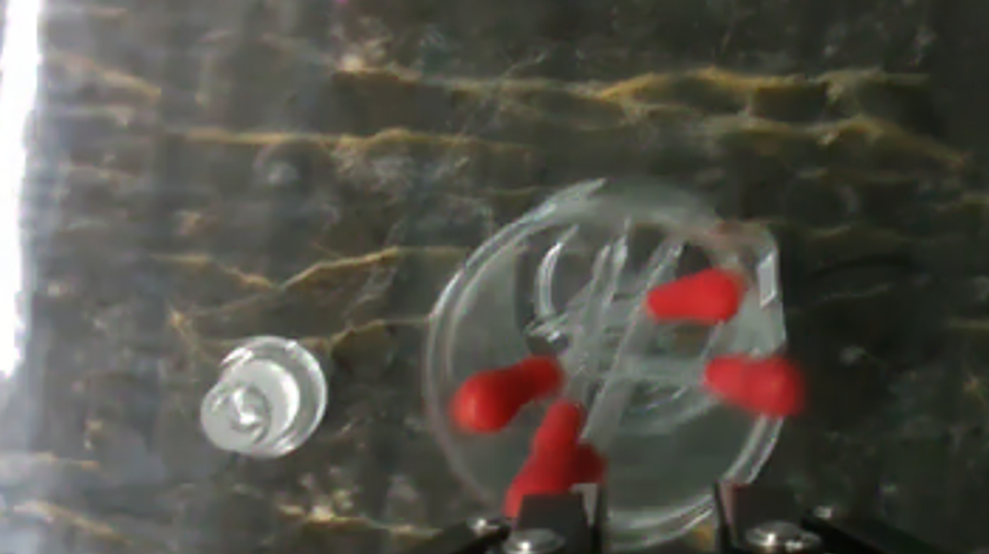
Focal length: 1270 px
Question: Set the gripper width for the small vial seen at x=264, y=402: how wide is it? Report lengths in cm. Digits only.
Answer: 3.3

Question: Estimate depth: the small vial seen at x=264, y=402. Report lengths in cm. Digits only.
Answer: 40.1

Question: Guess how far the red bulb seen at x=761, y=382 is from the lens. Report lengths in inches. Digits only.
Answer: 12.6

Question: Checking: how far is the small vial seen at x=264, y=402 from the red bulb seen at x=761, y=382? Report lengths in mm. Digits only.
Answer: 172

